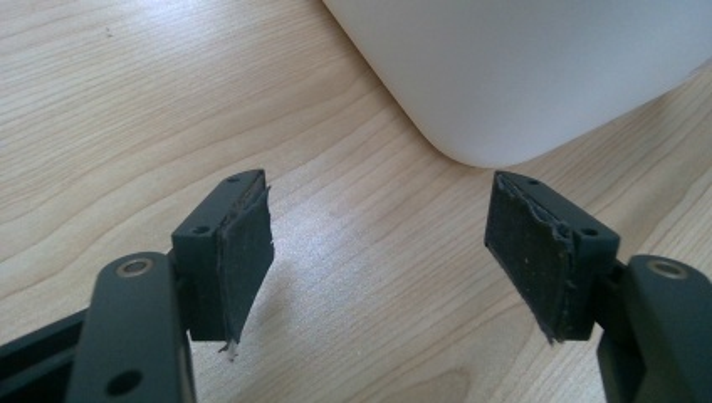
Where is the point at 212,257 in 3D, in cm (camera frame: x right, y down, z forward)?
(-2.9, 1.1, 7.3)

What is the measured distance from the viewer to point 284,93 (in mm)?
169

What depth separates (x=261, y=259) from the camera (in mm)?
101

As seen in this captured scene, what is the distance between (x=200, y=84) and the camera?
0.17 m

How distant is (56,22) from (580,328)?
0.24 meters

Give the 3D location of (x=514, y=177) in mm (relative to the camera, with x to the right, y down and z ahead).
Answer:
(43, -7, 99)

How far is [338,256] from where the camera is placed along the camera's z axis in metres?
0.14

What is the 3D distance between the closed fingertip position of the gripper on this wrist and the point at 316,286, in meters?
0.05

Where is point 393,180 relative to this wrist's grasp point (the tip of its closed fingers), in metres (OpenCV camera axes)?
(0.011, -0.004, 0.048)

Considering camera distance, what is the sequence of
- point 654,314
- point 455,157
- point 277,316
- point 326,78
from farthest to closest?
point 326,78
point 455,157
point 277,316
point 654,314

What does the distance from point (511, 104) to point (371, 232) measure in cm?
6.8

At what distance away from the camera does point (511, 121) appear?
0.426 ft

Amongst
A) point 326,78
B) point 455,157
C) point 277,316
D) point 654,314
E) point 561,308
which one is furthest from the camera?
point 326,78

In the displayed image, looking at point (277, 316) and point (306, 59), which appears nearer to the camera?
point (277, 316)

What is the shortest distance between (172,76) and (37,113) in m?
0.05

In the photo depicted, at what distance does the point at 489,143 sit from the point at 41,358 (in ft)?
0.46

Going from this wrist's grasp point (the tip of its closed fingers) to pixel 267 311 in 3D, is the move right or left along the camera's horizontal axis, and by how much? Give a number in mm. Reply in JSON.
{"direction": "left", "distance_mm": 36}

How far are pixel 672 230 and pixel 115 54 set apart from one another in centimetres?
26.6

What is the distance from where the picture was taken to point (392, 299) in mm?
134

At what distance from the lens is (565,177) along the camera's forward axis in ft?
0.55

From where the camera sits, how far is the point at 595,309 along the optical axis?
0.07m

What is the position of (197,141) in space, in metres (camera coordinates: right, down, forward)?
(-0.067, -0.025, 0.152)

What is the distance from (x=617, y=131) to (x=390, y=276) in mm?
145

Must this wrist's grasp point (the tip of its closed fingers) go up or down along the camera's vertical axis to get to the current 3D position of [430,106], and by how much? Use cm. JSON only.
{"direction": "up", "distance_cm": 3.3}

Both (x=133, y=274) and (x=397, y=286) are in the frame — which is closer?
(x=133, y=274)

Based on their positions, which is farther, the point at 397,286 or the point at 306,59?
the point at 306,59

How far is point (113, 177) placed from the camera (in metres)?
0.14
